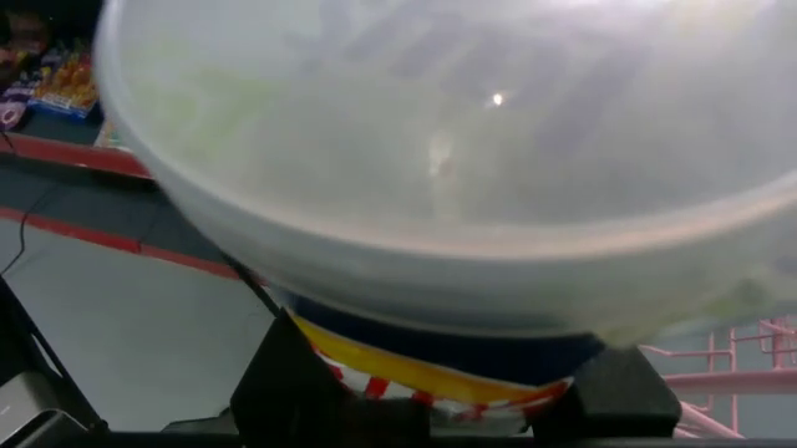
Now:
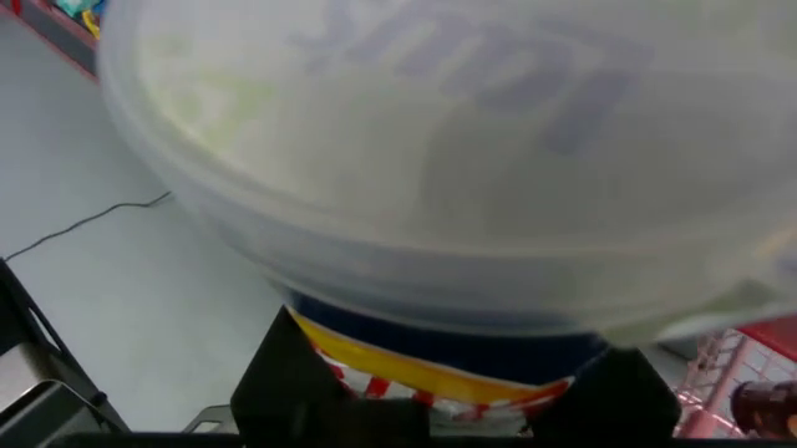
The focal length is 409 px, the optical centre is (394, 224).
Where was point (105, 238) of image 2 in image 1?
out of view
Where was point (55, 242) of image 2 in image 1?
out of view
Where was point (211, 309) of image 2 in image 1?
[93, 355]
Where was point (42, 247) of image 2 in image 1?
out of view
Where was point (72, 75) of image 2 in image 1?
out of view
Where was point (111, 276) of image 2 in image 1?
out of view
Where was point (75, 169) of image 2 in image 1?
out of view
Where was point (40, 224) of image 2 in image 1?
out of view
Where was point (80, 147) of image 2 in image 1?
out of view
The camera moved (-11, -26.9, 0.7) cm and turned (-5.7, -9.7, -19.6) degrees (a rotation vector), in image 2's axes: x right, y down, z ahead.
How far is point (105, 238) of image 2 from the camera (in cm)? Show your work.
Same point in image 1: out of view, so can't triangulate
Depth by eye ≈ 138.0 cm
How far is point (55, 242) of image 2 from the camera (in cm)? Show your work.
Same point in image 1: out of view, so can't triangulate
Depth by eye ≈ 140.9 cm
